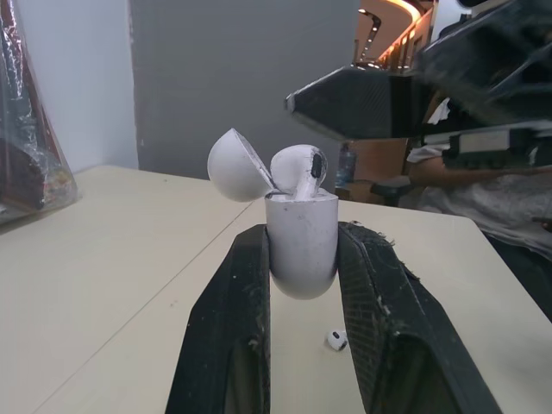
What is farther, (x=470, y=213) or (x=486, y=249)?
(x=470, y=213)

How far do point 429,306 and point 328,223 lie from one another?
3.2 cm

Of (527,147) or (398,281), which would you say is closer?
(398,281)

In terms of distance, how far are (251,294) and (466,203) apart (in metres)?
1.002

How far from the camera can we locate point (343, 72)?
4.54 inches

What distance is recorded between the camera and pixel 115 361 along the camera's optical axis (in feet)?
0.844

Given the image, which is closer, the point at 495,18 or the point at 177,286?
the point at 495,18

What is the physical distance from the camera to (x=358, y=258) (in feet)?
0.250

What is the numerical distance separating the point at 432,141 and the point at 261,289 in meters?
0.103

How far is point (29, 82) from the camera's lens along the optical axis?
0.543m

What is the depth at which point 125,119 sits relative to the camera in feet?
2.936

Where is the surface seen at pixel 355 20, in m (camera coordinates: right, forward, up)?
(0.161, 0.692, 0.387)

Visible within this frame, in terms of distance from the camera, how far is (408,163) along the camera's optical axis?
3.099ft

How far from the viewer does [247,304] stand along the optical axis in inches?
2.56

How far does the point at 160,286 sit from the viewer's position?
1.163ft

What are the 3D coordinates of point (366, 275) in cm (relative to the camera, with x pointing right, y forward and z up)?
(1.8, 7.0, -1.4)

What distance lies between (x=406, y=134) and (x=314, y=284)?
0.244ft
